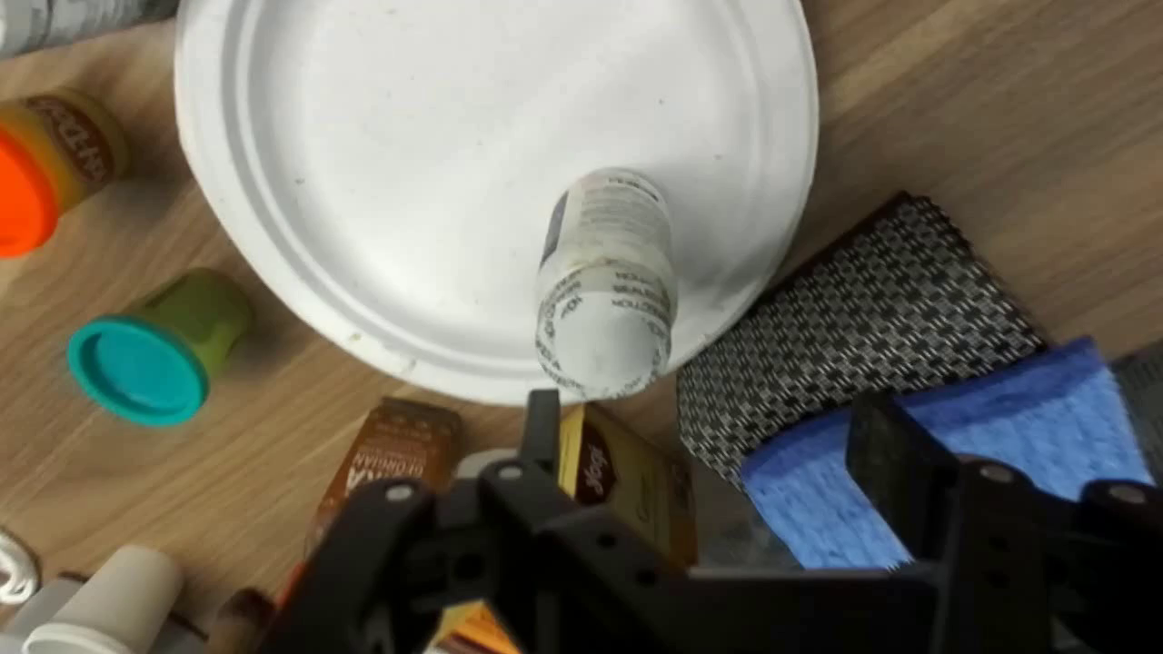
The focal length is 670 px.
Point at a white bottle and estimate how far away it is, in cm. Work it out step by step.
Pixel: (607, 289)
Edge pixels: (538, 282), (676, 285)
Apparent size = sqrt((676 - 538)^2 + (285 - 282)^2) = 138 px
Real size: about 4.1 cm
Depth = focal length * real size / apparent size = 670 * 4.1 / 138 = 19.9 cm
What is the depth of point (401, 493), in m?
0.110
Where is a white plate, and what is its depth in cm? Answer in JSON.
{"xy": [397, 123], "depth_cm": 24.5}
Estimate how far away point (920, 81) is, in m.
0.223
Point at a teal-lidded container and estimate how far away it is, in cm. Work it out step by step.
Pixel: (151, 351)
Edge pixels: (141, 300), (197, 409)
Apparent size = sqrt((197 - 141)^2 + (409 - 300)^2) = 123 px
Real size: about 4.7 cm
Depth = focal length * real size / apparent size = 670 * 4.7 / 123 = 25.6 cm
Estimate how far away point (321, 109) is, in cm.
24.4
